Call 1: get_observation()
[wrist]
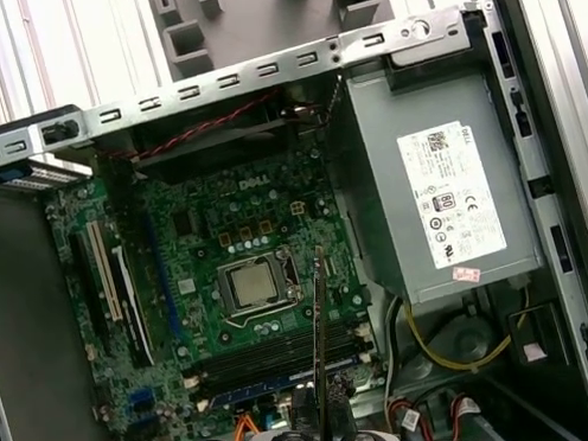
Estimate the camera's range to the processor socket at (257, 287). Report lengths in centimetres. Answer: 39.8 cm
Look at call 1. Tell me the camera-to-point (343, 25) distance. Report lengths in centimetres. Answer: 41.1 cm
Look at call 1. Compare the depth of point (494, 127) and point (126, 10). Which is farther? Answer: point (126, 10)
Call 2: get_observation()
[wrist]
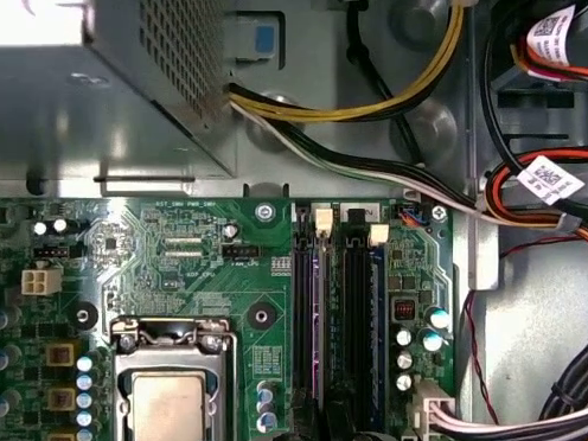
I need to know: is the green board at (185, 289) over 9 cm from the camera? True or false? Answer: true
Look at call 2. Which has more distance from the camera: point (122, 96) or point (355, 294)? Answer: point (355, 294)
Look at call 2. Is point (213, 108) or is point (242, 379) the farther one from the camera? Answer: point (242, 379)
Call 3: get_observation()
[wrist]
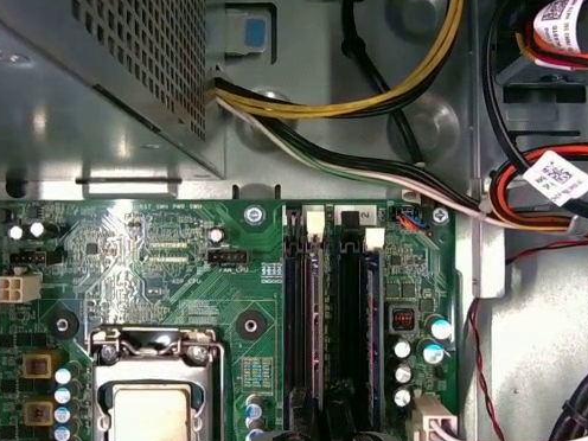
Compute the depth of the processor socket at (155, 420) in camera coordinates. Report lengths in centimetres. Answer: 17.7 cm
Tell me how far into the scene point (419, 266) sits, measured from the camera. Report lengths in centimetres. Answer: 18.2 cm
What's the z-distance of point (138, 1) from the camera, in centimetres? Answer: 9.1 cm
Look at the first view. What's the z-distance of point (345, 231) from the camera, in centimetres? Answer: 40.8 cm
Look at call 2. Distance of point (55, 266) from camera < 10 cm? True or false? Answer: false
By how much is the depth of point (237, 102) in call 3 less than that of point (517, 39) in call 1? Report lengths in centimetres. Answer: 8.3 cm
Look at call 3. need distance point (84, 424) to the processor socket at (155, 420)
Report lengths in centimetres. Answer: 2.9 cm
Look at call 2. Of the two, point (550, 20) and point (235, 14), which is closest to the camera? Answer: point (550, 20)
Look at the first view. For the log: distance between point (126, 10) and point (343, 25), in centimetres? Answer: 19.5 cm
